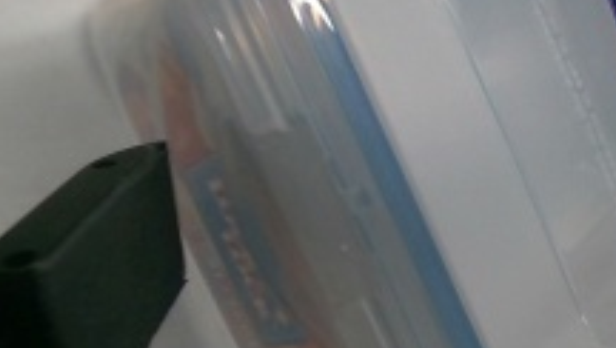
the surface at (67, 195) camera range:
8.7cm.
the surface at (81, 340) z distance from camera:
7.8cm.
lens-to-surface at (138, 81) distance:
12.1cm.
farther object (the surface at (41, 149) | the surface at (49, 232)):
The surface at (41, 149).
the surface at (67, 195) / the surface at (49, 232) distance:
1.0cm.
